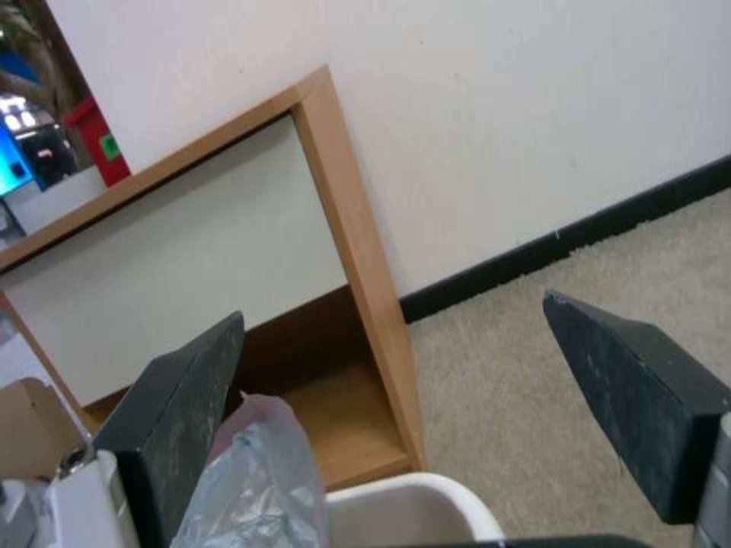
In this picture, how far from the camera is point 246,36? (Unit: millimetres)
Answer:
623
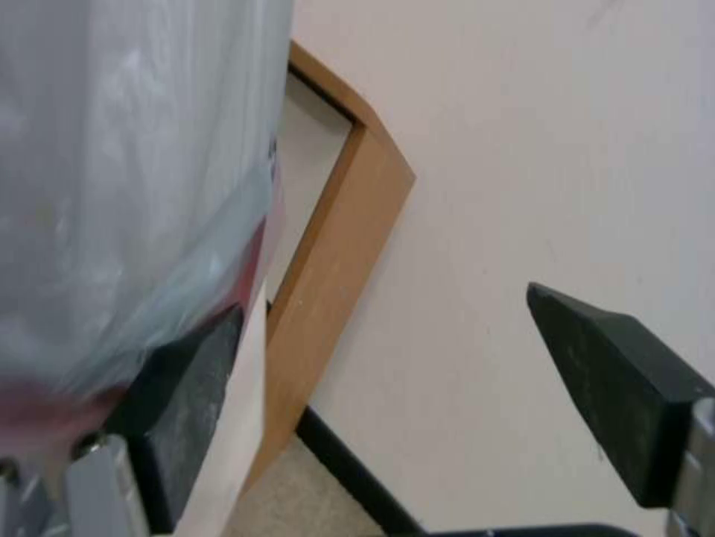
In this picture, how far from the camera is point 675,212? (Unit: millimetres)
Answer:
524
